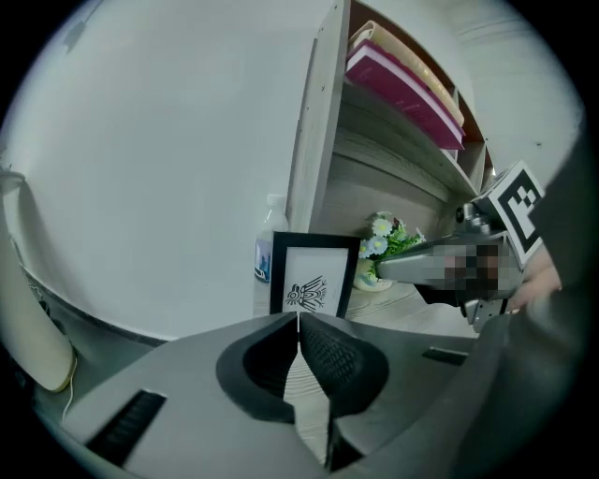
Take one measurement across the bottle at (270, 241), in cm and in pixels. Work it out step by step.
Actual size ≈ 16.6 cm
Endpoints: (261, 280), (282, 196)
Size in the image = √((282 - 261)² + (280 - 196)²) = 87 px
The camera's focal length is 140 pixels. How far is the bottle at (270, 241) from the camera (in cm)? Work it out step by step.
Depth = focal length · actual size / size in the image = 140 · 16.6 / 87 = 26.7 cm
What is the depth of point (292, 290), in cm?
16.1
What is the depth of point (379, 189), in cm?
31.9
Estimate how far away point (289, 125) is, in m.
0.225
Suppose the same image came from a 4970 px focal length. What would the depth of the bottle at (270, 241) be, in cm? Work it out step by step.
Depth = focal length · actual size / size in the image = 4970 · 16.6 / 87 = 948.3 cm
